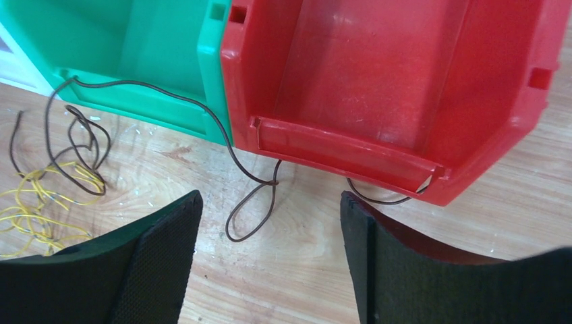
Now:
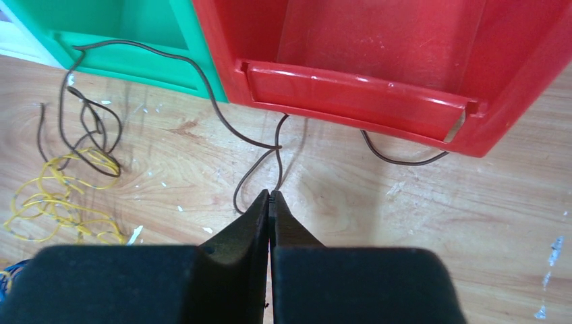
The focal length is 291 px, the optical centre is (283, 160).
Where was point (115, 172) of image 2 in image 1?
[99, 189]
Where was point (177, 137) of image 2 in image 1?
[169, 160]
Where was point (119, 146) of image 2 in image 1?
[106, 163]
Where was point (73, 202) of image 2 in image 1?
[45, 215]
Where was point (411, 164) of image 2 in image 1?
[381, 203]
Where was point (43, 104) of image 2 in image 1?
[20, 112]
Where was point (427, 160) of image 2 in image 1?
[395, 201]
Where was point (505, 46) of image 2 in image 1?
[460, 128]
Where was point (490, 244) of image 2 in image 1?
hidden
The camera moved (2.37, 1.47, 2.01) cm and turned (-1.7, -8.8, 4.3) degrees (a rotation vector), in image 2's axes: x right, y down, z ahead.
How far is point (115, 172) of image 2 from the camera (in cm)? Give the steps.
Match in image 1: (99, 189)
Lens distortion: small
With the camera's turn undone = (99, 189) rotated by (1.7, 8.8, -4.3) degrees = (159, 189)
Parallax in x = 159 − 115 = 44 px
Pixels from centre = 159 − 283 = -124 px
Depth = (focal length × move right − pixels from centre × move ahead) ÷ parallax = (291 × 2.37 − (-124) × 2.01) ÷ 44 = (689.67 − (-249.24)) ÷ 44 = 938.91 ÷ 44 = 21.3 cm
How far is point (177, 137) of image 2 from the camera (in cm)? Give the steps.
Match in image 1: (169, 160)
Lens distortion: small
With the camera's turn undone = (169, 160) rotated by (1.7, 8.8, -4.3) degrees = (218, 158)
Parallax in x = 218 − 177 = 41 px
Pixels from centre = 218 − 283 = -65 px
Depth = (focal length × move right − pixels from centre × move ahead) ÷ parallax = (291 × 2.37 − (-65) × 2.01) ÷ 41 = (689.67 − (-130.65)) ÷ 41 = 820.32 ÷ 41 = 20.0 cm
